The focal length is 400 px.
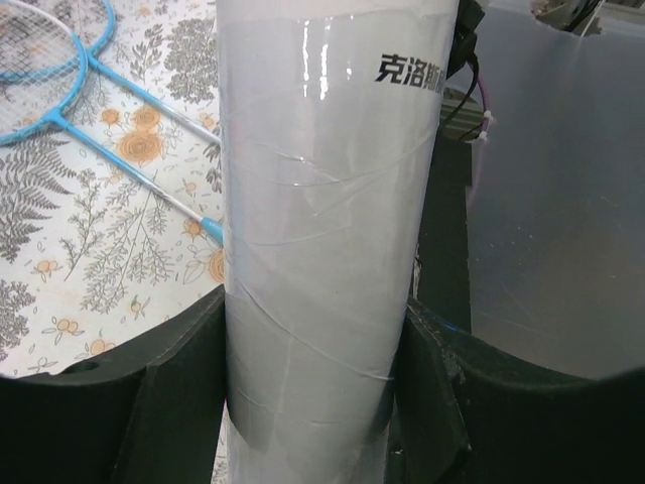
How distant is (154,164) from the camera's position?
41.0 centimetres

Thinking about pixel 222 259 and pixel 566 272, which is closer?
pixel 222 259

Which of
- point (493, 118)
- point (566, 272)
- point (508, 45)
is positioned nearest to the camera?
point (566, 272)

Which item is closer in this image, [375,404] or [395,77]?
[395,77]

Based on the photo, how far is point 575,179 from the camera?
18.48 inches

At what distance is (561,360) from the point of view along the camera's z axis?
0.364m

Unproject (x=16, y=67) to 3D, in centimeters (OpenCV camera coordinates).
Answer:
(-33.8, -20.3, 44.3)

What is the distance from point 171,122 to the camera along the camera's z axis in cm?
43.8

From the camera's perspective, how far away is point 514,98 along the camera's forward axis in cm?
52.3

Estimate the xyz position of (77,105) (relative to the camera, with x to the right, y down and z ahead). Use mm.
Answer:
(-264, -156, 434)

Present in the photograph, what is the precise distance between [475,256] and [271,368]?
350 mm

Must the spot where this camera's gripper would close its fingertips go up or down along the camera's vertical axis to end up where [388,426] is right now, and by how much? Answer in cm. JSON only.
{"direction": "down", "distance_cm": 3.7}

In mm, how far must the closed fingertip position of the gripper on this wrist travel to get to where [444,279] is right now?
271

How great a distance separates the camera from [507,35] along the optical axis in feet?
1.921

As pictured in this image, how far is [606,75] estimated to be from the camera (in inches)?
22.39

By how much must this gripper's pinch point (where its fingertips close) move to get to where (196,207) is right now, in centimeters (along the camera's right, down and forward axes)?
(-11.7, -5.6, 24.4)

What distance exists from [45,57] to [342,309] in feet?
1.764

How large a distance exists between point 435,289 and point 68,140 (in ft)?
1.338

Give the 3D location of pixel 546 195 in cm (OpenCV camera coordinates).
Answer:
(26.8, -5.8, 45.3)

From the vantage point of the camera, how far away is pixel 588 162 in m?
0.485

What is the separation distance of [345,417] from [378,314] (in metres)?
0.029

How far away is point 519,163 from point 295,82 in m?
0.465

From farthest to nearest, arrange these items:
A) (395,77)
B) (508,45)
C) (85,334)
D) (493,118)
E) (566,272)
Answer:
(508,45), (493,118), (566,272), (85,334), (395,77)

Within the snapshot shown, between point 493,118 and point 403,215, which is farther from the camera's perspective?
point 493,118

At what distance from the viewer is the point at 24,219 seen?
0.367 m

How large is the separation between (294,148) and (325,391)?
0.060 meters

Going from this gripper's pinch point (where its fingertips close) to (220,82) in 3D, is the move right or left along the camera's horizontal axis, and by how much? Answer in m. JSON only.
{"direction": "left", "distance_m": 0.023}
